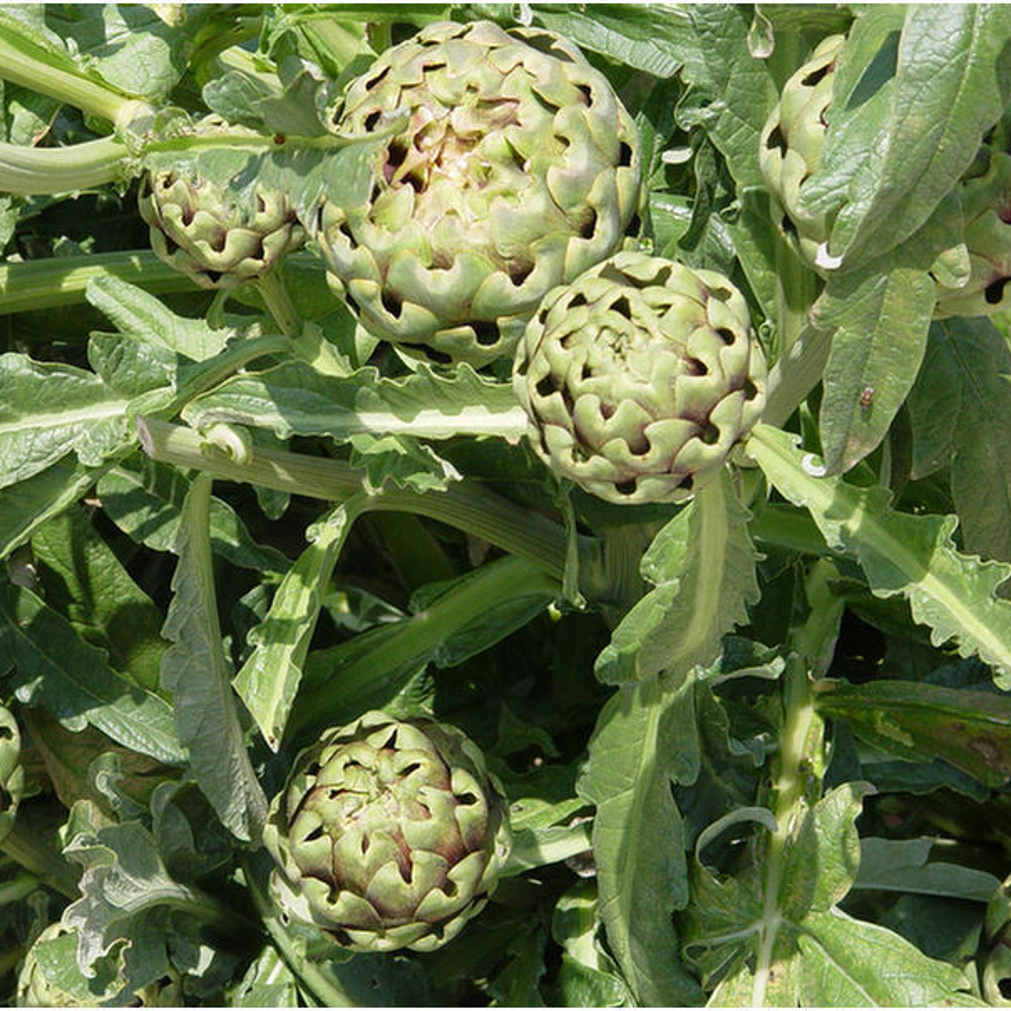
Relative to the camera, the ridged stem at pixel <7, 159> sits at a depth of eighty-five centimetres.
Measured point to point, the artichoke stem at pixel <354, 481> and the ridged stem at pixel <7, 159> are seventeen centimetres apart.
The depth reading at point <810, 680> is ninety-six centimetres.
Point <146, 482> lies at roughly ninety-eight centimetres from the camera.
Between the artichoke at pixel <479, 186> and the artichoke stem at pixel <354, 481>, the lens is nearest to the artichoke.
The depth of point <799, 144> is seventy-eight centimetres.
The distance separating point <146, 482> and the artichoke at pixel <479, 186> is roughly twenty-six centimetres.
